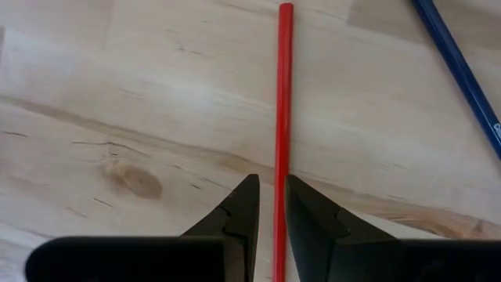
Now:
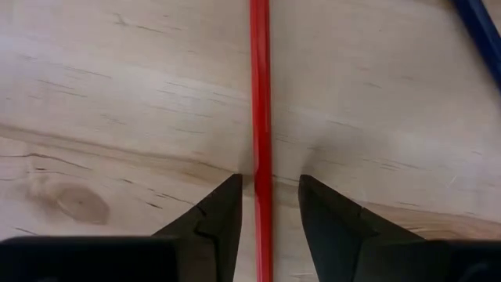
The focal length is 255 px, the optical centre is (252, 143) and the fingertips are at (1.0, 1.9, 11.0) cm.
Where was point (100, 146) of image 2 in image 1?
[159, 139]
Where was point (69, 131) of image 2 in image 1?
[137, 126]
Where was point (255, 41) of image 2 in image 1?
[281, 68]
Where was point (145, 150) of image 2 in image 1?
[192, 143]
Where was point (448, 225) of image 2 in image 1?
[430, 217]
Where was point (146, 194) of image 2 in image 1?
[191, 178]
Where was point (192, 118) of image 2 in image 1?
[229, 122]
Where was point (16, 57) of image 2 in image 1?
[102, 70]
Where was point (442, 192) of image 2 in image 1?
[426, 189]
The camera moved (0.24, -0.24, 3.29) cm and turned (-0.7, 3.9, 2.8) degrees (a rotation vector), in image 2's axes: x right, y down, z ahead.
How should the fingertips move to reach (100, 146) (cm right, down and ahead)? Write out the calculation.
In image 1: (159, 139)
Lens distortion: small
With the camera's turn undone = (159, 139) rotated by (0.7, -3.9, -2.8) degrees = (139, 141)
Disparity in x = 139 - 100 = 39 px
Pixels from centre = 139 - 252 = -113 px
Depth = (focal length * move right - pixels from centre * move ahead) / disparity = (255 * 0.24 - (-113) * 3.29) / 39 = (61.2 - (-371.77)) / 39 = 432.97 / 39 = 11.1 cm
Right of the camera = (x - centre x) * depth / focal length = (100 - 252) * 11.1 / 255 = -6.6 cm
Down from the camera = (y - centre y) * depth / focal length = (146 - 143) * 11.1 / 255 = 0.1 cm
Offset = (right, down, depth) - fingertips = (-6.6, 0.1, 11.1) - (1.0, 1.9, 11.0) = (-7.6, -1.8, 0.1) cm
Would closing now pinch that exact spot? no
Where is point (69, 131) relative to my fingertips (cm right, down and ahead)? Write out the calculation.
In image 1: (137, 126)
Lens distortion: small
With the camera's turn undone = (137, 126) rotated by (0.7, -3.9, -2.8) degrees = (115, 129)
Disparity in x = 115 - 69 = 46 px
Pixels from centre = 115 - 252 = -137 px
Depth = (focal length * move right - pixels from centre * move ahead) / disparity = (255 * 0.24 - (-137) * 3.29) / 46 = (61.2 - (-450.73)) / 46 = 511.93 / 46 = 11.1 cm
Right of the camera = (x - centre x) * depth / focal length = (69 - 252) * 11.1 / 255 = -8.0 cm
Down from the camera = (y - centre y) * depth / focal length = (131 - 143) * 11.1 / 255 = -0.5 cm
Offset = (right, down, depth) - fingertips = (-8.0, -0.5, 11.1) - (1.0, 1.9, 11.0) = (-9.0, -2.4, 0.1) cm
Would closing now pinch that exact spot? no
